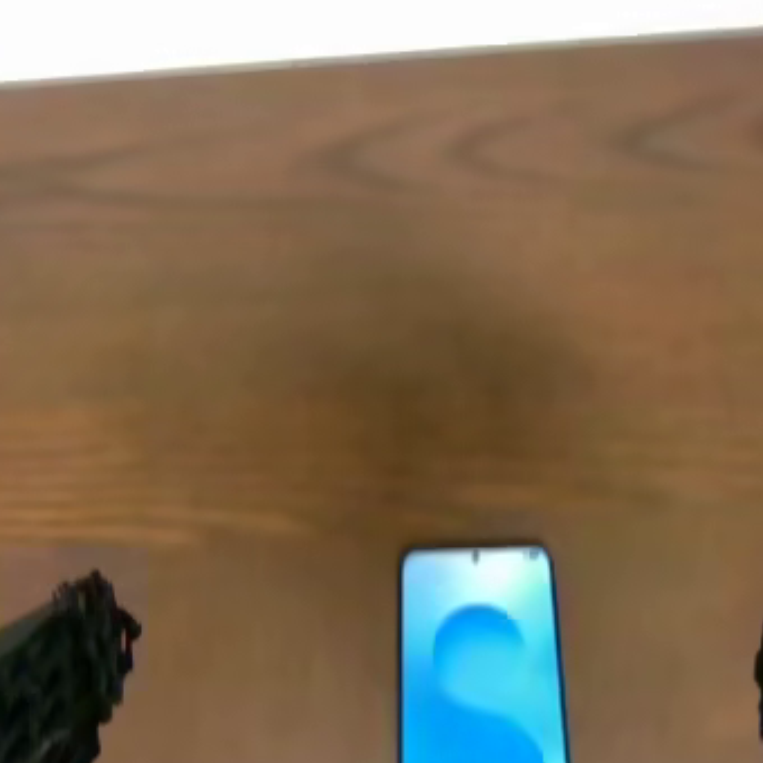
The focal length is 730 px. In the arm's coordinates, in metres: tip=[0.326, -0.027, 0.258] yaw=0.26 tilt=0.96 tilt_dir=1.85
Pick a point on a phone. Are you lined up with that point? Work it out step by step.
Phone: pixel (483, 687)
Spot straight below the gripper: (450, 735)
Gap right in the picture ≈ 0.015 m
Gap up in the picture ≈ 0.020 m
Picture right, in the arm's axes = (cos(yaw), sin(yaw)) = (cos(0.26), sin(0.26)) = (0.966, 0.257)
Picture up, in the arm's axes = (-sin(yaw), cos(yaw)) = (-0.257, 0.966)
Move = gap right × picture right + gap up × picture up = 0.015 × (0.966, 0.257) + 0.020 × (-0.257, 0.966) = (0.009, 0.023) m
Target = tip + move = (0.326, -0.027) + (0.009, 0.023) = (0.335, -0.004) m
Distance to move = √(0.009² + 0.023²) = 0.025 m
Lined up (within 0.02 m)? 0.025 ≥ 0.02, so no
